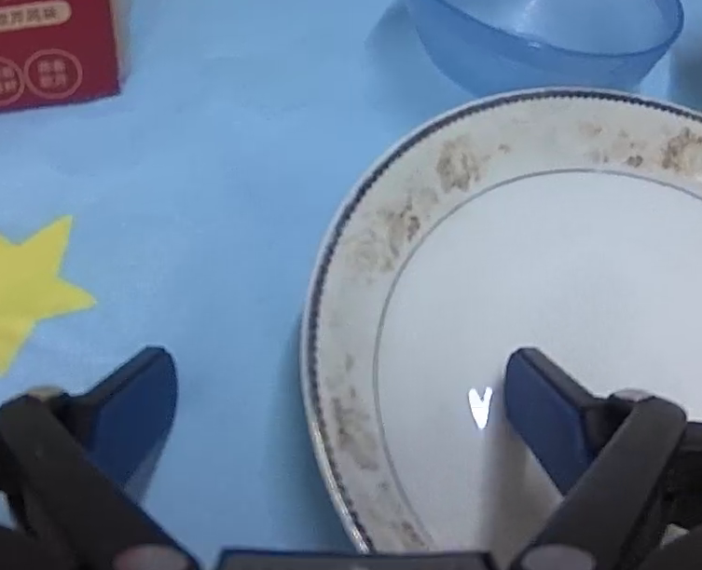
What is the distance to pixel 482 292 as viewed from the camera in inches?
6.88

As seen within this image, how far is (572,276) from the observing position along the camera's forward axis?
0.600 ft

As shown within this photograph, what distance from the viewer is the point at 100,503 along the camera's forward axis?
2.88 inches

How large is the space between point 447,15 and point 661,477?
0.151 m

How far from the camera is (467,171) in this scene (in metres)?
0.181

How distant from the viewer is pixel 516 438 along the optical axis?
15.9 centimetres

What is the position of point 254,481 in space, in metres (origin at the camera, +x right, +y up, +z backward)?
(-0.021, -0.044, -0.150)

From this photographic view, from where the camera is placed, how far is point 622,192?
19.4 cm

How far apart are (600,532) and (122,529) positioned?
0.167ft

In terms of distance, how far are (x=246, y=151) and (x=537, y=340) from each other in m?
0.102

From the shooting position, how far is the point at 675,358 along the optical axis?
6.86 inches

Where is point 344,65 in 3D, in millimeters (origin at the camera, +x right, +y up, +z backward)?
(-2, 76, -233)

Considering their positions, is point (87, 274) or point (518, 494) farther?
point (87, 274)

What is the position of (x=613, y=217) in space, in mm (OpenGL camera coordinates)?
(76, 18, -191)

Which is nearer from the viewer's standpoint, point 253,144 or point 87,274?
point 87,274

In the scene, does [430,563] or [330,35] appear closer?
[430,563]

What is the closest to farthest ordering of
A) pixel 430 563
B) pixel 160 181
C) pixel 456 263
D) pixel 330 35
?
pixel 430 563
pixel 456 263
pixel 160 181
pixel 330 35

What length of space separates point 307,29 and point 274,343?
5.13 inches

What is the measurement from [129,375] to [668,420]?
0.321 feet

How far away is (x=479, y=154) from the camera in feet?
0.601

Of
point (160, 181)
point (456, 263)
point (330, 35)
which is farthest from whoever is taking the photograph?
point (330, 35)

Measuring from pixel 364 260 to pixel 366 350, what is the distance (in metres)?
0.021

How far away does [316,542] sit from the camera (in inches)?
5.66
